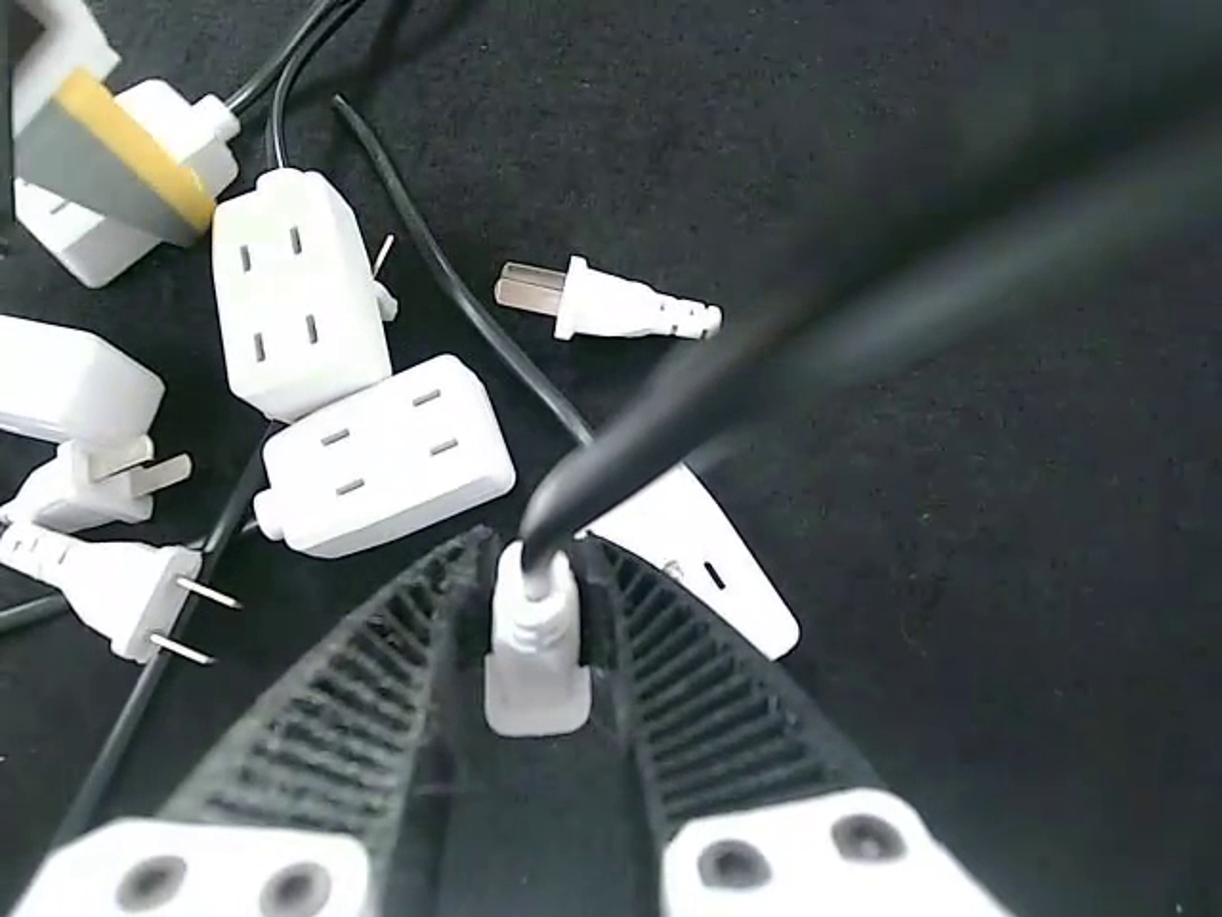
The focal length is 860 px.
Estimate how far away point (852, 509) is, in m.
0.19
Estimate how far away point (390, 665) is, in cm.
10.1
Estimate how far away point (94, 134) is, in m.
0.17
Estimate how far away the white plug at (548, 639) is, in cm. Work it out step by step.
Actual size ≈ 1.2 cm
Opposite edges: (491, 639), (579, 639)
Apparent size = 579 - 491 = 88 px
Distance from the camera = focal length · actual size / apparent size = 860 · 1.2 / 88 = 11.7 cm
